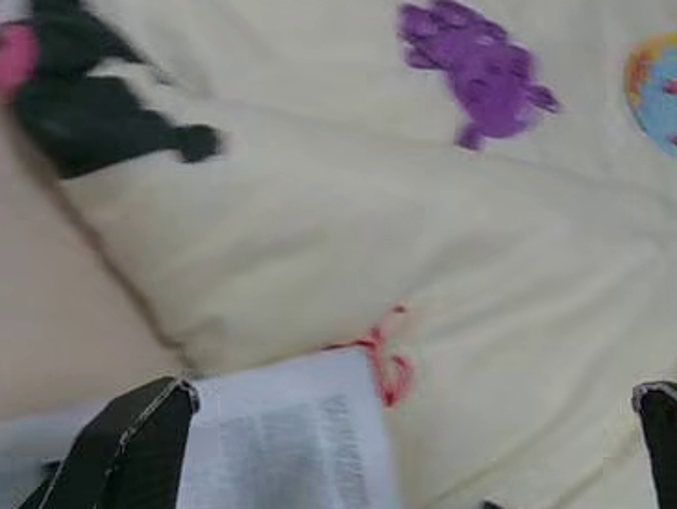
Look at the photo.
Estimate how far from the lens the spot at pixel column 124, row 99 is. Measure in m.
0.329 metres from the camera.
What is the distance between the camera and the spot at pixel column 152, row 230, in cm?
The depth is 33.4 centimetres.
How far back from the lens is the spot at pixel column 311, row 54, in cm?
The depth is 42.0 centimetres.
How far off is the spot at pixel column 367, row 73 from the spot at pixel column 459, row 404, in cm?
roughly 19.8 centimetres
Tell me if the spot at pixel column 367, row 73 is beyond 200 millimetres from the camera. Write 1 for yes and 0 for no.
1
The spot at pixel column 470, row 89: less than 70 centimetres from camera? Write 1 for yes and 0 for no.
1
